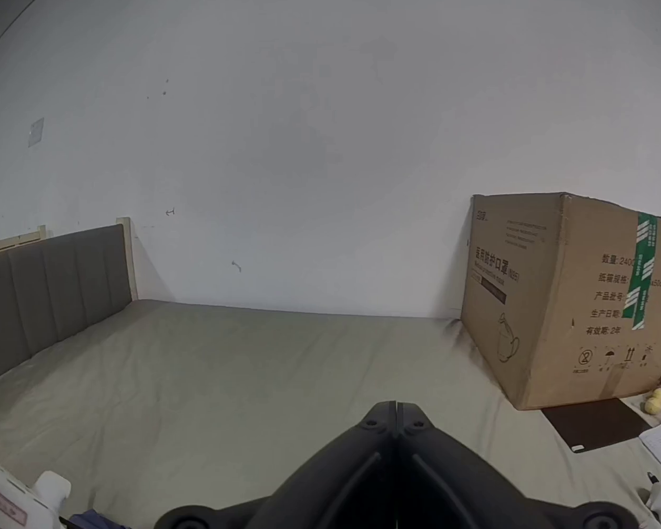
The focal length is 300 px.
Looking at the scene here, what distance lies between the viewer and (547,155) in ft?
3.101

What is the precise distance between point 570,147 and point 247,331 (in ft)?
4.816

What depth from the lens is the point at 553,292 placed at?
0.477 m

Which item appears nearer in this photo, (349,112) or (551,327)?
(551,327)

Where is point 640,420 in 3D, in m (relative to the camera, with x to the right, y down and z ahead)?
(0.721, 0.379, 0.373)

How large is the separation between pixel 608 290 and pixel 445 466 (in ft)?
2.219

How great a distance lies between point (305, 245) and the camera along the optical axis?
117.4cm

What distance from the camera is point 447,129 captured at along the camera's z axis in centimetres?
100.2

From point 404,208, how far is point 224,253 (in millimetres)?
754

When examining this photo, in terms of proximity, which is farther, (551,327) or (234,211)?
(234,211)

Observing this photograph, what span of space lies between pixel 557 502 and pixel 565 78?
58.48 inches

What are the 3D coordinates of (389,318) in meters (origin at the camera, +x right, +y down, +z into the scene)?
(0.225, 0.208, 1.131)

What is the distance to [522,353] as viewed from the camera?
0.567 m

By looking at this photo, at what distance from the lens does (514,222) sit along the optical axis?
668 mm

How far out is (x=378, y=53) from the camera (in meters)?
0.981

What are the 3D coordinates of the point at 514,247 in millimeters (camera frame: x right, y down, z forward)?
(464, -50, 664)

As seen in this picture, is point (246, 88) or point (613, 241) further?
point (246, 88)

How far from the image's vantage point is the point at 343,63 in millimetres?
1011

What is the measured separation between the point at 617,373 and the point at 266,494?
835 mm

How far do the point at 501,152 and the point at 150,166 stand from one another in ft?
4.953

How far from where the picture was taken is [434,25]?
91.4 cm
